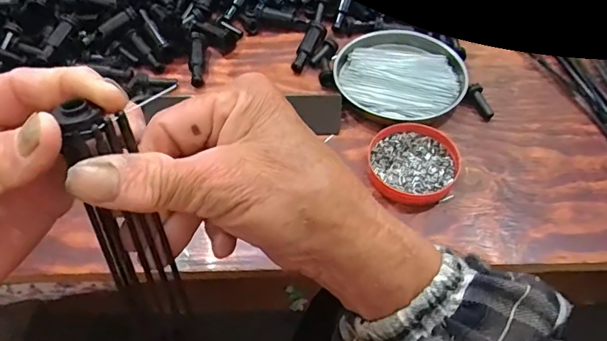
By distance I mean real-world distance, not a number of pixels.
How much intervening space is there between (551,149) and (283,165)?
0.355m

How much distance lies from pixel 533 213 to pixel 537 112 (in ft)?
0.405

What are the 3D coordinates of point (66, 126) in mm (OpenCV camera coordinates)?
(-89, -16, 173)

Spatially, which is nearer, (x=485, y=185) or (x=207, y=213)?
(x=207, y=213)

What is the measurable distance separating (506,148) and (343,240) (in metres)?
0.318

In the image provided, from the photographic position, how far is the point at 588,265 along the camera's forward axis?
0.368m

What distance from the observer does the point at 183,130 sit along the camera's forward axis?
19.8 cm

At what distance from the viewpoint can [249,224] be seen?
17.8cm

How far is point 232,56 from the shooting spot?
0.526m

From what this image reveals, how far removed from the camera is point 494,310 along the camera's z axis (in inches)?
7.49

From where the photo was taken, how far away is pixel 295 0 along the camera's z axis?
564 mm

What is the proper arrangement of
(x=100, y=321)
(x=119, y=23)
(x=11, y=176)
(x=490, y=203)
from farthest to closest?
(x=100, y=321)
(x=119, y=23)
(x=490, y=203)
(x=11, y=176)

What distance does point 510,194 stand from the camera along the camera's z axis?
410 millimetres

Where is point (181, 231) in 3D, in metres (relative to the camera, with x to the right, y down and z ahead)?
(-0.059, 0.030, 0.222)

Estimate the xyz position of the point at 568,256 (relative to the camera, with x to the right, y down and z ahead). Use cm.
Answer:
(21.3, 6.9, 37.1)

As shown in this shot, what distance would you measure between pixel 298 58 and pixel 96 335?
96.7 cm

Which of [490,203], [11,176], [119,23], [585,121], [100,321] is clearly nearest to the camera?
[11,176]

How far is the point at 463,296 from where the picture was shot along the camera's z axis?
0.191 metres

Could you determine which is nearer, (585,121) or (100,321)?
(585,121)

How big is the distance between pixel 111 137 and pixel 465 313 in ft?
0.523

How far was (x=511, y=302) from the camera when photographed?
0.192m

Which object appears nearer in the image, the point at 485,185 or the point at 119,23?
the point at 485,185

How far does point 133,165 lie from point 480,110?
0.384m
